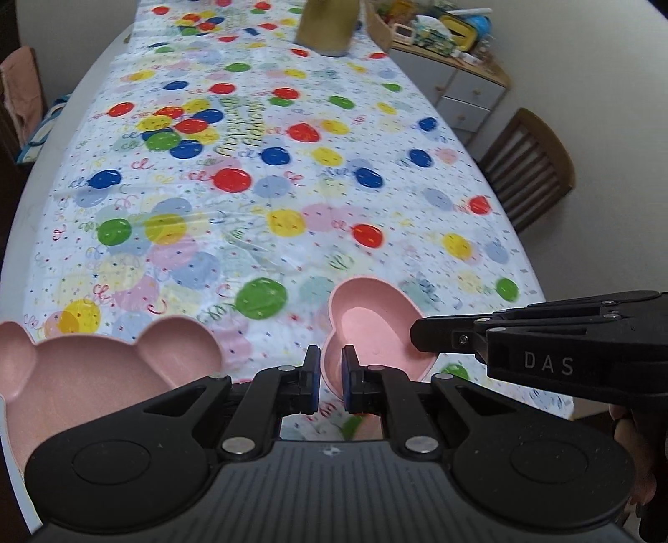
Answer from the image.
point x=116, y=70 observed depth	0.43 meters
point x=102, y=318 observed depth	0.25 meters
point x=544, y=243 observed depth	0.98 meters
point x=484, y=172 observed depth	1.16 meters
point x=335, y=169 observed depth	0.43 meters
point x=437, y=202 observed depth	0.46 meters
